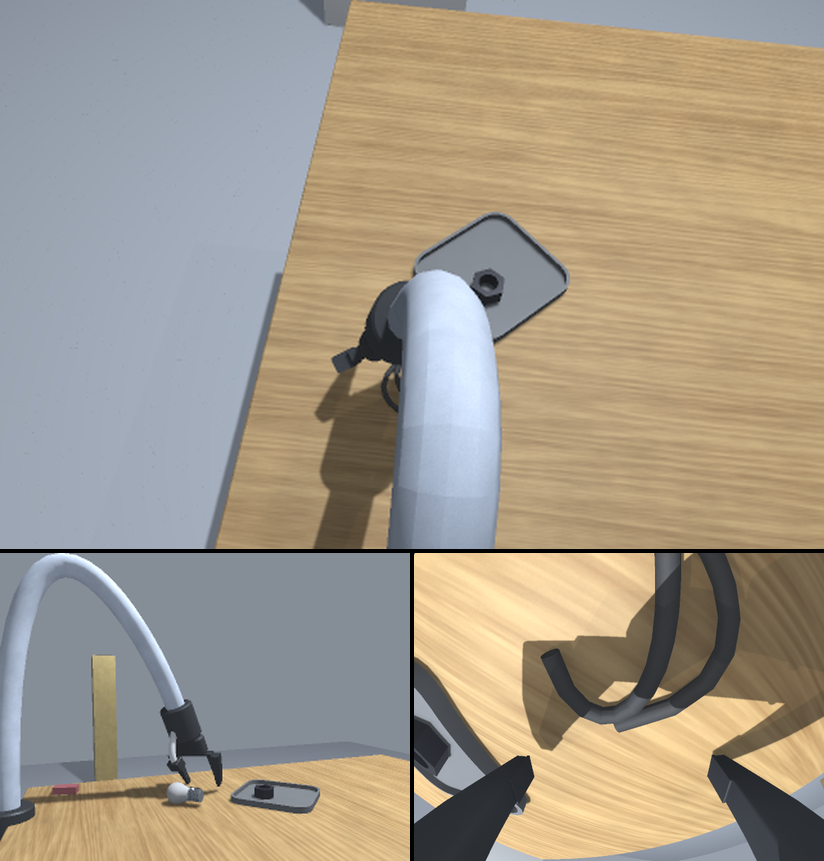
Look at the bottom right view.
distance from camera to the spot at column 549, row 838 (m) = 0.250
straight-line distance the nut at pixel column 424, row 746 to the tray at pixel column 449, row 722 (m) = 0.045
range delta the spot at column 488, row 710 minus the spot at column 548, row 648 (m) = 0.024
